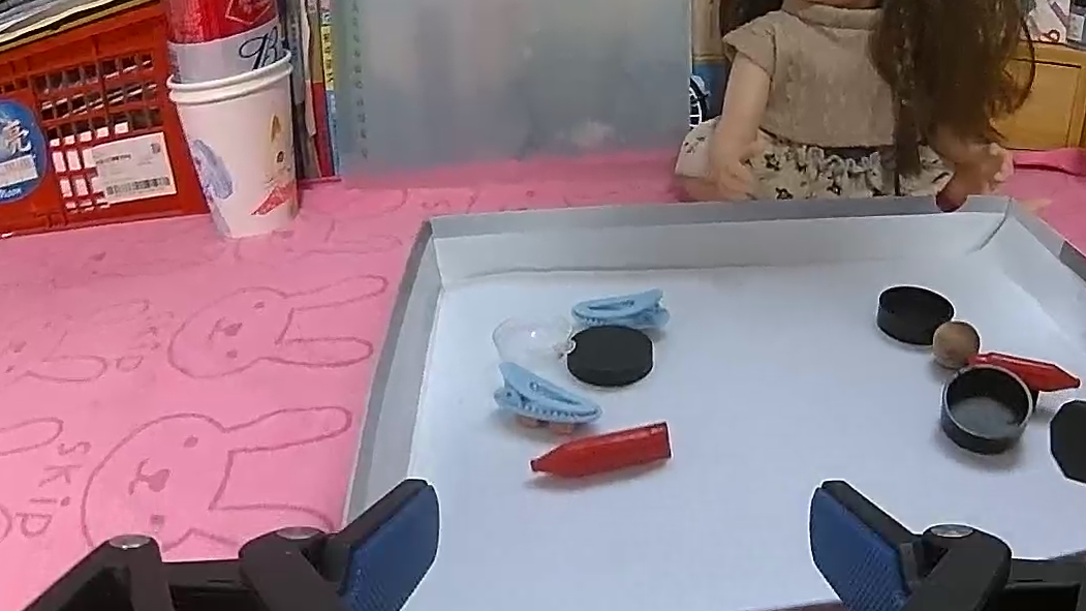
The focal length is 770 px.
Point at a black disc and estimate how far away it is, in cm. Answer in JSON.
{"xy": [608, 357], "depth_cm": 29.2}
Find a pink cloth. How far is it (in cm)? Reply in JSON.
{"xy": [39, 398], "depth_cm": 27.4}
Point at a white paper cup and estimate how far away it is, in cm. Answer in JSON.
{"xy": [240, 123], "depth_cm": 38.1}
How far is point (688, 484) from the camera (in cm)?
24.6
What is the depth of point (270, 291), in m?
0.359
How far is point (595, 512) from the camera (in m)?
0.234
